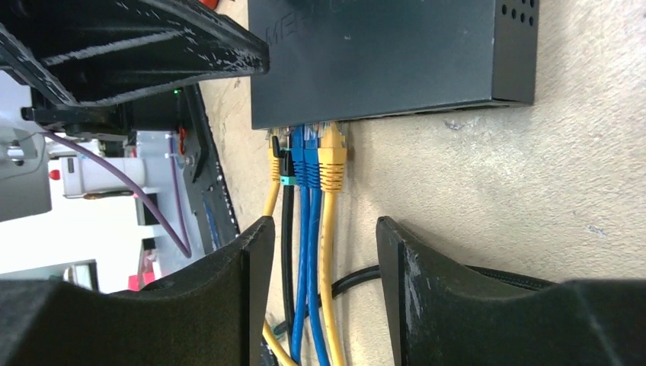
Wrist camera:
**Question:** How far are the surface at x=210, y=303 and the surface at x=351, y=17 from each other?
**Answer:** 11.2 centimeters

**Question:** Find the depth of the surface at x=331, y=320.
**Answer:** 18.1 centimeters

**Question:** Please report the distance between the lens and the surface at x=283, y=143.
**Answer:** 19.6 centimeters

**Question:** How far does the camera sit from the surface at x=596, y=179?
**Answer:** 9.0 centimeters

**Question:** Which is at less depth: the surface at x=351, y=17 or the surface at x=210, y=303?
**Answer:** the surface at x=210, y=303

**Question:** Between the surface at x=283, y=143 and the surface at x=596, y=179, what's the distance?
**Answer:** 14.8 centimeters

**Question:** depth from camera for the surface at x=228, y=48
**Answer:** 13.4 centimeters

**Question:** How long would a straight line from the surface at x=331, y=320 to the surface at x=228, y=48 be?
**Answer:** 14.4 centimeters

